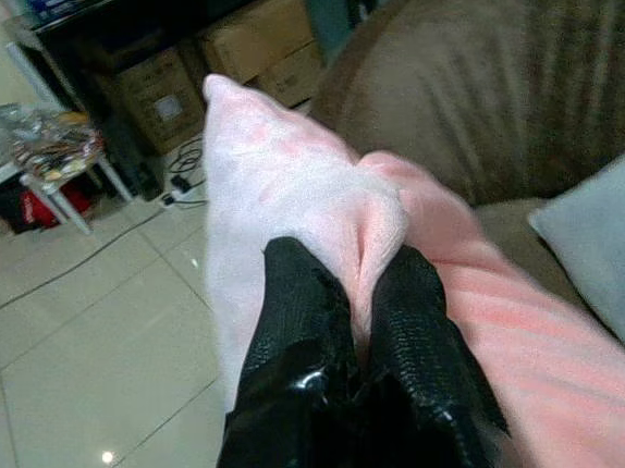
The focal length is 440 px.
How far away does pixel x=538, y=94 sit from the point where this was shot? 581 mm, roughly.
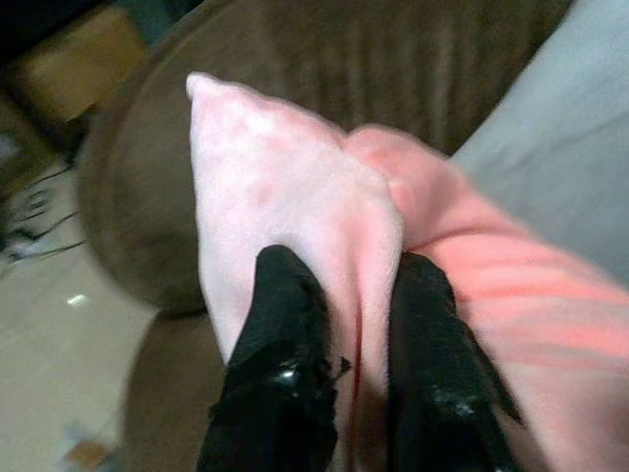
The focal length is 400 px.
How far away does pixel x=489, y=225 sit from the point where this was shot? 132 mm, roughly.
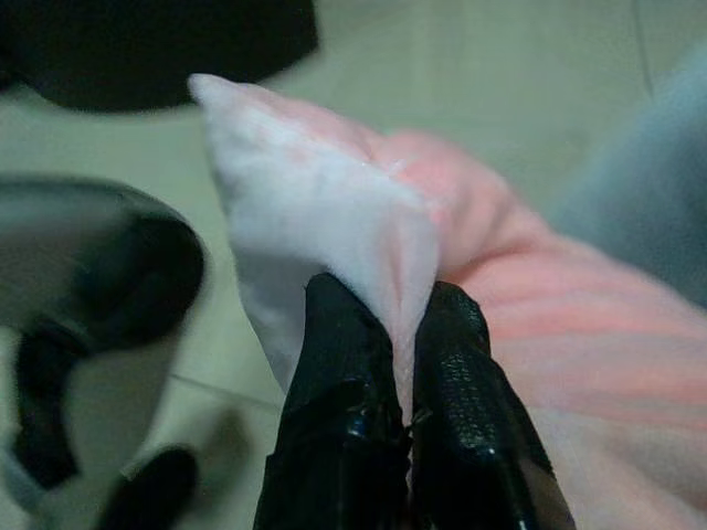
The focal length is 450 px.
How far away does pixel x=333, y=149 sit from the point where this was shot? 134 mm, roughly.
